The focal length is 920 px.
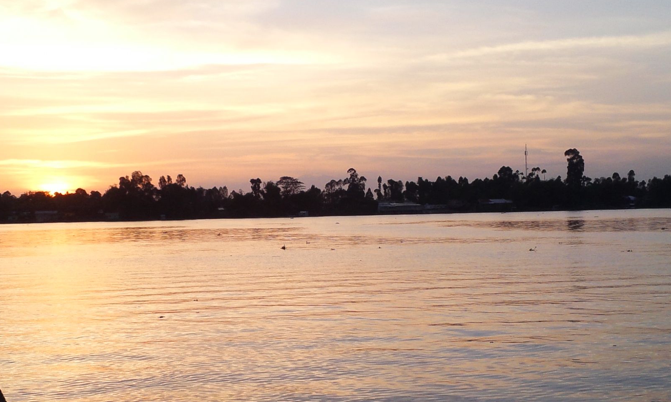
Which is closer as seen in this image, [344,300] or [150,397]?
[150,397]

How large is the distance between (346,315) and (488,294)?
7730 millimetres

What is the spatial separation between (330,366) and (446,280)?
72.5ft

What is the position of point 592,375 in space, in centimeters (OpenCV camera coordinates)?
(473, 323, 1715)

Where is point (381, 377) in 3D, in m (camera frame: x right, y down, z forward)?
(0.84, 3.28, 16.98)

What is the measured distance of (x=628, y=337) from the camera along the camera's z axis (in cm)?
2185

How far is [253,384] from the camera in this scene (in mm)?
16561

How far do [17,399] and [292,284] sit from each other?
24.0 m

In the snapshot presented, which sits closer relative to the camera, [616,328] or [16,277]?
[616,328]

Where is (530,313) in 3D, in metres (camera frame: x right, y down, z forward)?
(5.62, 3.27, 26.82)

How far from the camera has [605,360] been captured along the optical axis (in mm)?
18581

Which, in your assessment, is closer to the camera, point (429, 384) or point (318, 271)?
point (429, 384)

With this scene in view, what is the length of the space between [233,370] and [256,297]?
15.5 meters

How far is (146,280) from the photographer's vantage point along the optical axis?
43133mm

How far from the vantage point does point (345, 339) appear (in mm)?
22146

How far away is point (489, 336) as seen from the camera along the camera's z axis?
22.2 metres

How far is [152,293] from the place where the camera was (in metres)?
36.1

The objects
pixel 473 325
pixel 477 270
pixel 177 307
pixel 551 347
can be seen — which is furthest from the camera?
pixel 477 270

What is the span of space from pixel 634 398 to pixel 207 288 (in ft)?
81.9

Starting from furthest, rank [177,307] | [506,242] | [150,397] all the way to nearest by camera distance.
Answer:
[506,242] → [177,307] → [150,397]

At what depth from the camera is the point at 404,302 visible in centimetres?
3062

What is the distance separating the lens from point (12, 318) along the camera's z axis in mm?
28393

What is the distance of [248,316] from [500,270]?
20.0 metres
